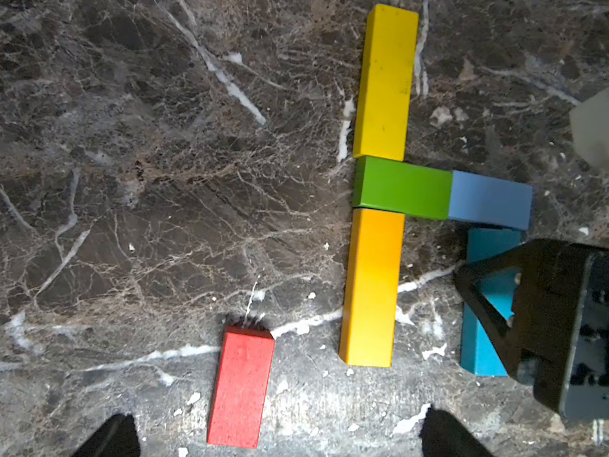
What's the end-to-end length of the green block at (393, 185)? About 0.063 m, I think.
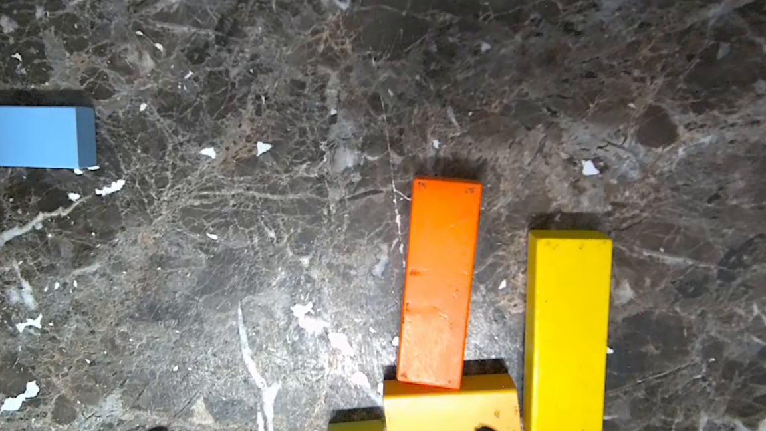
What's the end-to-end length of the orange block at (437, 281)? About 0.089 m, I think.
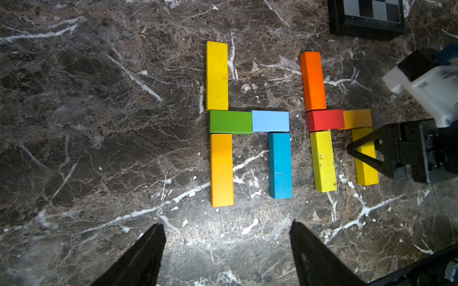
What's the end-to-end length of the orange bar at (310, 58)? About 0.090 m, I think.
